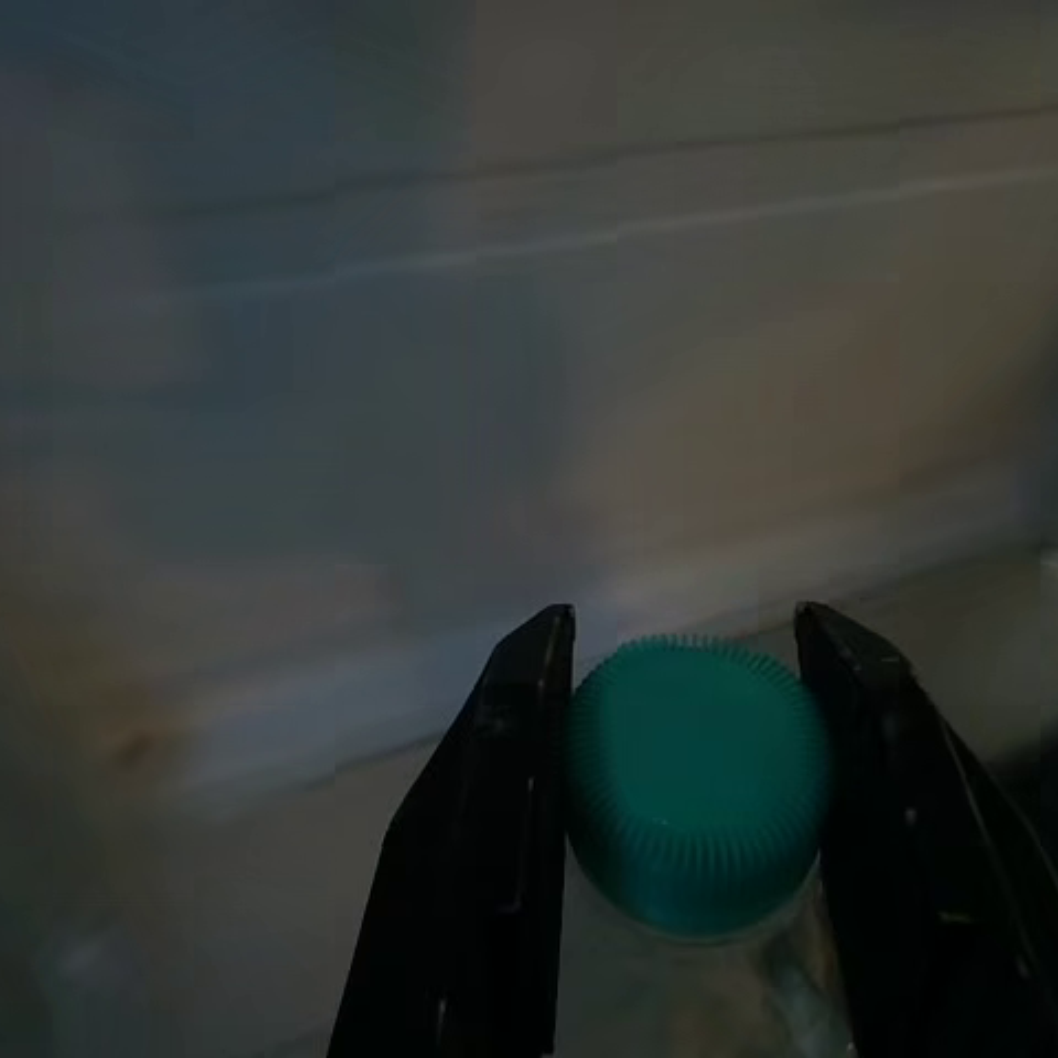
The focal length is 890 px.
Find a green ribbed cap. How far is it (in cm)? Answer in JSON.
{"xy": [697, 743], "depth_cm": 8.5}
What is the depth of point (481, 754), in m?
0.084
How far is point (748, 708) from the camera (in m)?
0.089
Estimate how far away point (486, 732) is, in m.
0.086
